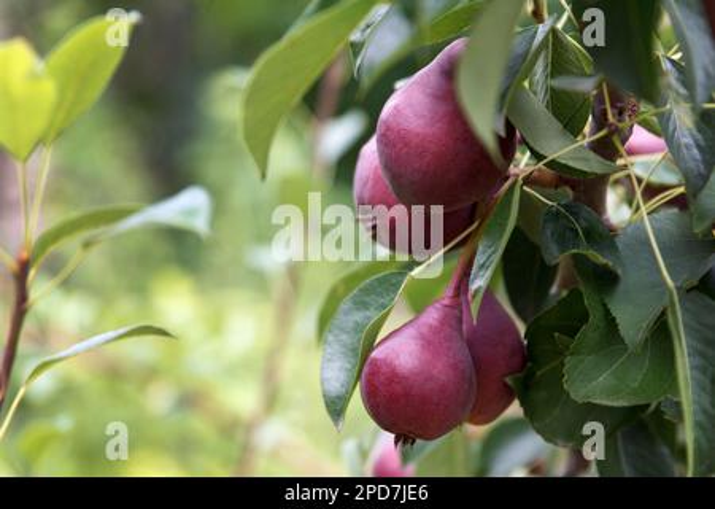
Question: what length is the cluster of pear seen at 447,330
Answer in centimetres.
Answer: around 18.8 centimeters

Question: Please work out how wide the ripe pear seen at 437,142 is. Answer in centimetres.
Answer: around 6.6 centimeters

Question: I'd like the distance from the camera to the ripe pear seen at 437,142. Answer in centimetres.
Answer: around 82.9 centimeters

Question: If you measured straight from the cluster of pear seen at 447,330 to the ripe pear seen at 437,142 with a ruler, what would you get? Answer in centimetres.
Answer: around 10.7 centimeters

